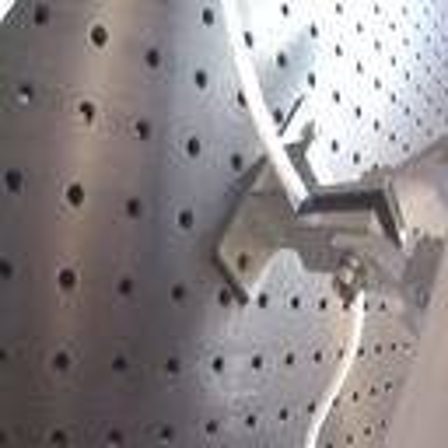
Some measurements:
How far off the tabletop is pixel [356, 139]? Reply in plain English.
Its height is 0.0 cm.

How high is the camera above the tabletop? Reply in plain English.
The camera is at 14.2 cm.

